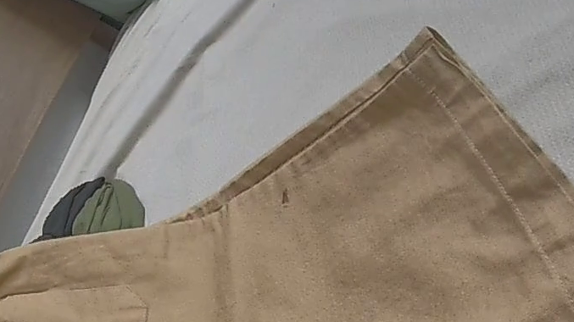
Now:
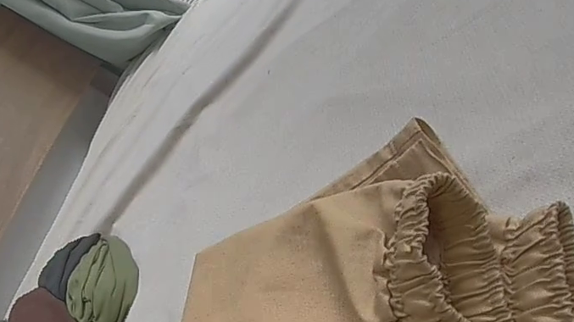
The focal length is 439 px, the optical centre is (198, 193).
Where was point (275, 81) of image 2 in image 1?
[280, 14]
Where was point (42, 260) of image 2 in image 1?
[46, 209]
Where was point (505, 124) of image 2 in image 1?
[521, 29]
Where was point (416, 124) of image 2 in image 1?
[428, 33]
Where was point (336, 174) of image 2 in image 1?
[346, 89]
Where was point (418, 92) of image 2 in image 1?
[429, 8]
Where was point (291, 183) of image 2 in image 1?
[299, 107]
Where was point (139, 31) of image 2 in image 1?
out of view
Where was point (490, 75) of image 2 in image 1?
out of view
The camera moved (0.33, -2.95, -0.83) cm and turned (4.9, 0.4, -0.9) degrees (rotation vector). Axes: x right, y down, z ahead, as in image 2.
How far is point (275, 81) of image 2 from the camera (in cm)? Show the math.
In image 1: (280, 14)
Lens distortion: too large to triangulate
Depth: about 47.7 cm
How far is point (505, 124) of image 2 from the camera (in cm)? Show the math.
In image 1: (521, 29)
Lens distortion: too large to triangulate
Depth: about 21.0 cm
